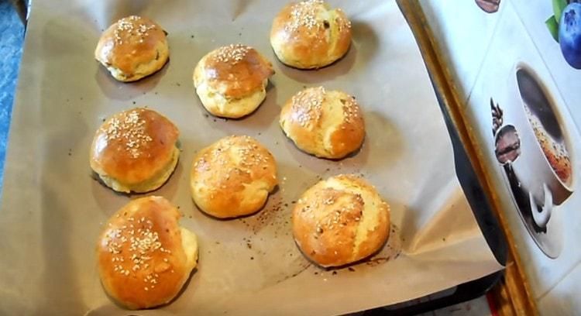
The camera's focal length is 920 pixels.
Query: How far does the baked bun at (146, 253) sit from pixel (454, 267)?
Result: approx. 240 mm
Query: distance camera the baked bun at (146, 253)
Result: approx. 718 mm
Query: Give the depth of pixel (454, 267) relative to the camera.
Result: approx. 704 mm
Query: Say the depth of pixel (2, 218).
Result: approx. 737 mm
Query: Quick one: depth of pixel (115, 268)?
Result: approx. 713 mm
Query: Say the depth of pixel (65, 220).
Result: approx. 757 mm
